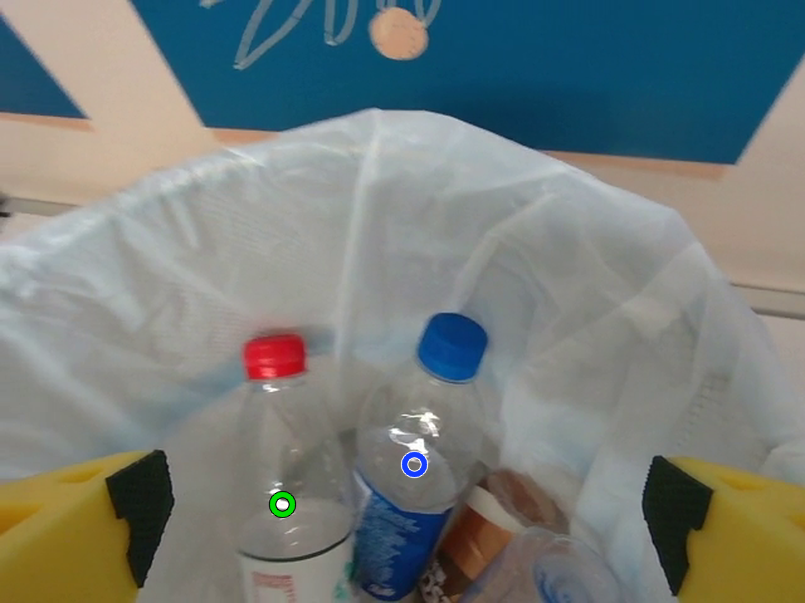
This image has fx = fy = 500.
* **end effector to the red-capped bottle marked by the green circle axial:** 10 cm.
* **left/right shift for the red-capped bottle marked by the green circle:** 6 cm left.
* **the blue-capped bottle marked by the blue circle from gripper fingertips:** 15 cm.
